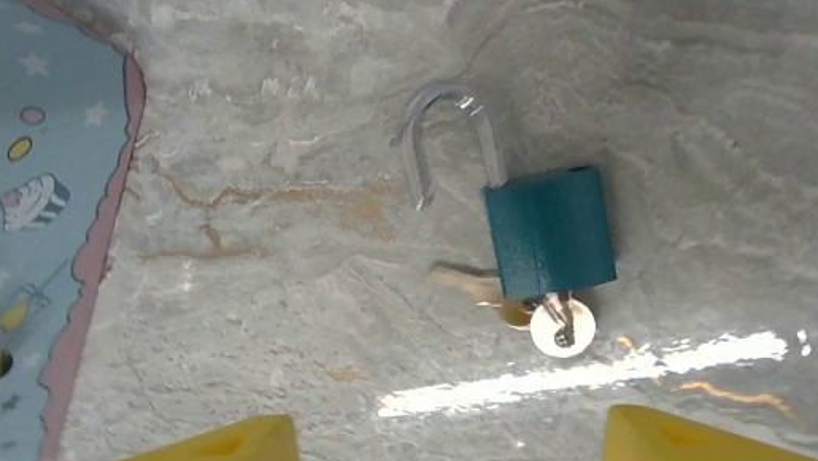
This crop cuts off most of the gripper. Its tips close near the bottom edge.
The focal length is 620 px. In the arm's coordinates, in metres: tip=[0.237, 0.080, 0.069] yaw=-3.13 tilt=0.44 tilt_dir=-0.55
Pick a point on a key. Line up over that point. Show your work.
Key: pixel (564, 325)
Going straight down, the gripper lands at: (537, 308)
Offset right in the image ≈ 0.006 m
Offset up in the image ≈ -0.003 m
Image right, in the arm's axes = (cos(yaw), sin(yaw)) = (cos(-3.13), sin(-3.13)) = (-1.000, -0.012)
Image up, in the arm's axes = (-sin(yaw), cos(yaw)) = (0.012, -1.000)
Move = offset right * image right + offset up * image up = 0.006 * (-1.000, -0.012) + (-0.003) * (0.012, -1.000) = (-0.006, 0.003) m
New position = tip + move = (0.237, 0.080) + (-0.006, 0.003) = (0.231, 0.083) m
Length of the move = sqrt((-0.006)^2 + 0.003^2) = 0.007 m
Lined up before moving (within 0.02 m)? 0.007 < 0.02, so yes
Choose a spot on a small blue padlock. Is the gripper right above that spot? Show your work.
Small blue padlock: pixel (551, 236)
Going straight down, the gripper lands at: (537, 308)
Offset right in the image ≈ 0.004 m
Offset up in the image ≈ 0.020 m
Image right, in the arm's axes = (cos(yaw), sin(yaw)) = (cos(-3.13), sin(-3.13)) = (-1.000, -0.012)
Image up, in the arm's axes = (-sin(yaw), cos(yaw)) = (0.012, -1.000)
Move = offset right * image right + offset up * image up = 0.004 * (-1.000, -0.012) + 0.020 * (0.012, -1.000) = (-0.004, -0.020) m
New position = tip + move = (0.237, 0.080) + (-0.004, -0.020) = (0.233, 0.060) m
Length of the move = sqrt((-0.004)^2 + (-0.020)^2) = 0.02040 m
Lined up (within 0.02 m)? 0.02040 >= 0.02, so no
